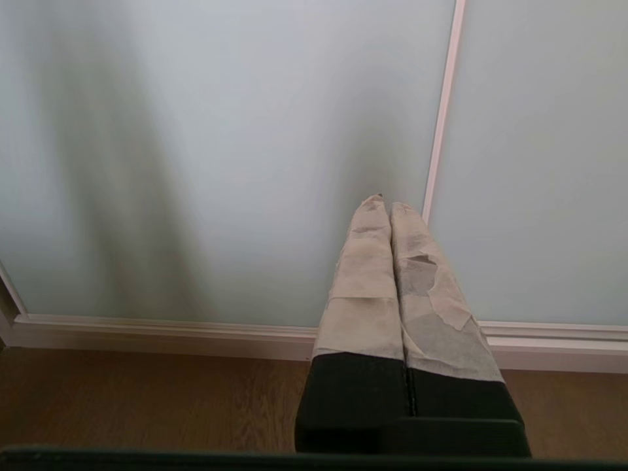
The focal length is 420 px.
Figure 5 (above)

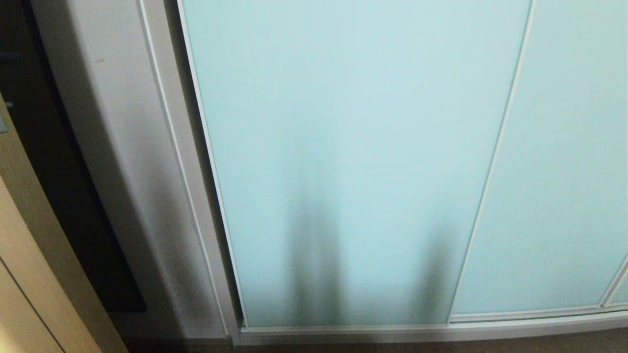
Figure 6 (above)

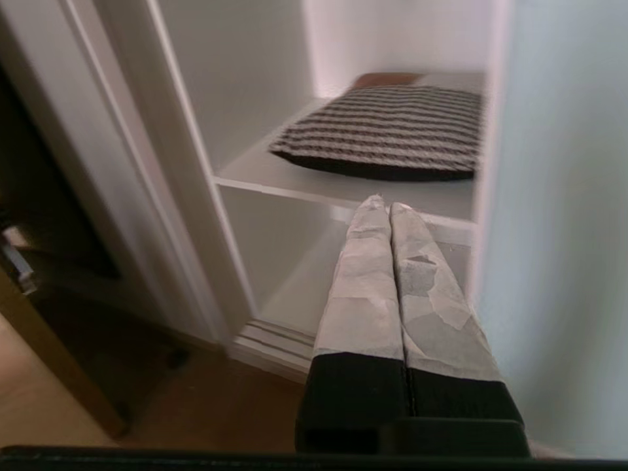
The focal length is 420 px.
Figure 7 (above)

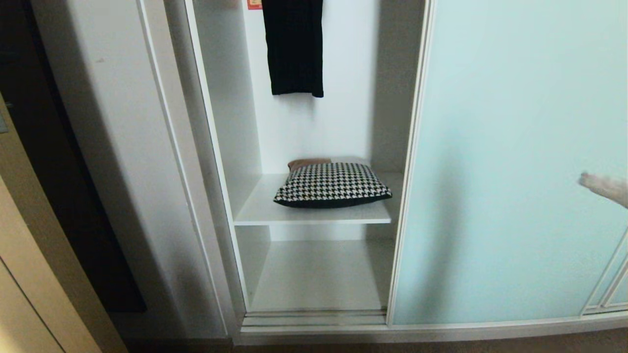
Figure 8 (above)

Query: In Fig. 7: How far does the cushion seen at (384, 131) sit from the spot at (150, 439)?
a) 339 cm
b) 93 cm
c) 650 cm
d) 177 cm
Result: b) 93 cm
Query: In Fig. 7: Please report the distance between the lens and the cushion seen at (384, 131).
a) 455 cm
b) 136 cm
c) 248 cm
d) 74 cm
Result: d) 74 cm
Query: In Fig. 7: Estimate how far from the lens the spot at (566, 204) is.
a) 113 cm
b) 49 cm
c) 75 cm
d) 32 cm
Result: b) 49 cm
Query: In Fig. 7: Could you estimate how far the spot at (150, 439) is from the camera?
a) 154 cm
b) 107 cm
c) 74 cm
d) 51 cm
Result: b) 107 cm
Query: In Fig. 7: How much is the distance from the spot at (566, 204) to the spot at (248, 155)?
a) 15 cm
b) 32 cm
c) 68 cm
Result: c) 68 cm
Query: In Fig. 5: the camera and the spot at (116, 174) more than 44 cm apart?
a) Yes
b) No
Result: a) Yes
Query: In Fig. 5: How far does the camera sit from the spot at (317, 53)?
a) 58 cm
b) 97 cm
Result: a) 58 cm
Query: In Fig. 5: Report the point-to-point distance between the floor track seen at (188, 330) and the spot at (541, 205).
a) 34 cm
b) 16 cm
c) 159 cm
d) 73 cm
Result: d) 73 cm
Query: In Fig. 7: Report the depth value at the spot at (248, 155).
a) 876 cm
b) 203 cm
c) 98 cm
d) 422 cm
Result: c) 98 cm
